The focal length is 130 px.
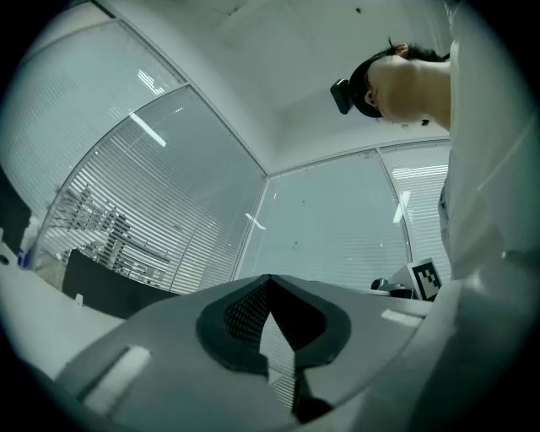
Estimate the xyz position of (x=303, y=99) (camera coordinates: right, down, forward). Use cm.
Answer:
(48.2, -169.7, 148.0)

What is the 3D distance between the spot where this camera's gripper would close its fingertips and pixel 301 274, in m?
0.70

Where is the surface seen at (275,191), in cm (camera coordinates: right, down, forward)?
(4.6, -22.8, 123.5)

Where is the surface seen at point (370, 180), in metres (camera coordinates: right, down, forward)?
(0.694, -0.231, 0.736)

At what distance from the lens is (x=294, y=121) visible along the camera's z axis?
1778 mm

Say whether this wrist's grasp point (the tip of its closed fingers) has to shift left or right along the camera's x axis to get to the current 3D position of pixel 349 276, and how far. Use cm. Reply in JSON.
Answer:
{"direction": "right", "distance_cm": 40.4}

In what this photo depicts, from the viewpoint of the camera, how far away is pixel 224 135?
956 millimetres

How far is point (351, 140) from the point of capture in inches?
39.58

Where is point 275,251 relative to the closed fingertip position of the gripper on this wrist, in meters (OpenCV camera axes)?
(0.025, 0.218, 0.781)

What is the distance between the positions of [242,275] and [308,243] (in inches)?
22.47

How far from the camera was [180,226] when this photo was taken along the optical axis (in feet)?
2.22

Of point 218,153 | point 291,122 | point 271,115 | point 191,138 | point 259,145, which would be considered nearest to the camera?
point 191,138

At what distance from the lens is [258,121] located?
132.8 cm

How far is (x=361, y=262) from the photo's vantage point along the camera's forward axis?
0.56m

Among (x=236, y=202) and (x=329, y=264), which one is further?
(x=236, y=202)

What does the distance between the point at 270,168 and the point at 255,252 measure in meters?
0.98

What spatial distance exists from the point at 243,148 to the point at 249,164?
16.7 cm

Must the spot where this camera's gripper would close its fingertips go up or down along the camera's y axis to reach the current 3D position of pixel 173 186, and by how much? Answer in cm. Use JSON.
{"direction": "up", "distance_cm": 21.7}

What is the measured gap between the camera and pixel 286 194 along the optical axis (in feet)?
3.69

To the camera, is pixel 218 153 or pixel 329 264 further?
pixel 218 153

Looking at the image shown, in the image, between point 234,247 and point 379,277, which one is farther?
point 234,247

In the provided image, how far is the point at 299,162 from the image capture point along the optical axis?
4.062 ft

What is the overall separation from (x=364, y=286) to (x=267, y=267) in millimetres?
615

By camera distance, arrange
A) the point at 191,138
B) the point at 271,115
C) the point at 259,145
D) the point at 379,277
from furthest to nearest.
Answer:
1. the point at 271,115
2. the point at 259,145
3. the point at 191,138
4. the point at 379,277

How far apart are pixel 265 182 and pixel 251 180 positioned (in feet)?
0.70

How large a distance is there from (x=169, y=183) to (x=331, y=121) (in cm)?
180.4

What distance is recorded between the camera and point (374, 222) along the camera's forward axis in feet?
2.03
